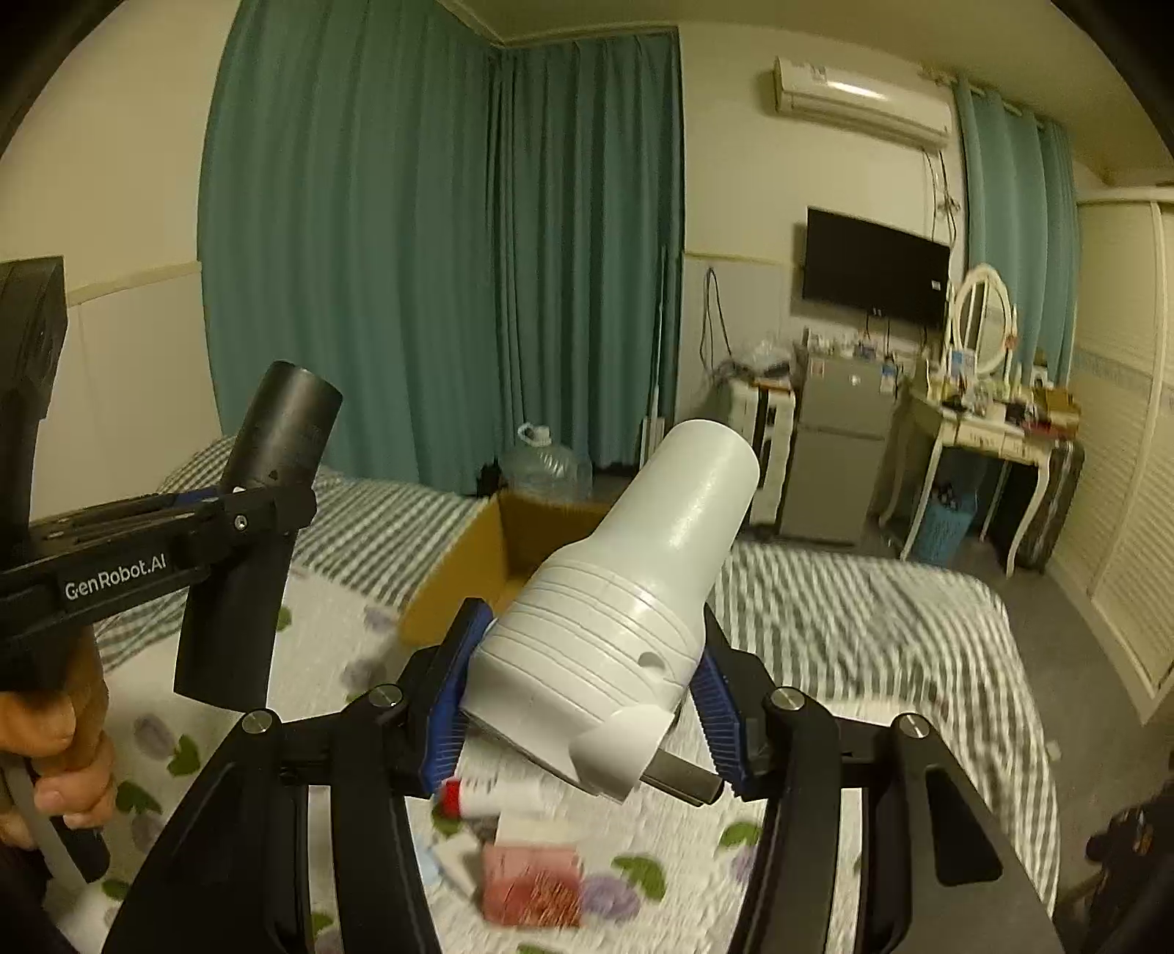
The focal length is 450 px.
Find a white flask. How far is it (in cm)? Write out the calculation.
Location: (639, 588)
Edge pixels: (555, 552), (704, 637)
Span in the image = √((704 − 555)² + (637 − 552)²) = 172 px
Actual span ≈ 3.8 cm
Distance from the camera = focal length × actual span ÷ span in the image = 450 × 3.8 ÷ 172 = 9.9 cm
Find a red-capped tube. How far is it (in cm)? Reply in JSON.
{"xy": [492, 797], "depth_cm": 28.8}
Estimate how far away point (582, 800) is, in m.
0.305
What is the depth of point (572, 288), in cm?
206.8
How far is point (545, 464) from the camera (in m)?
1.722
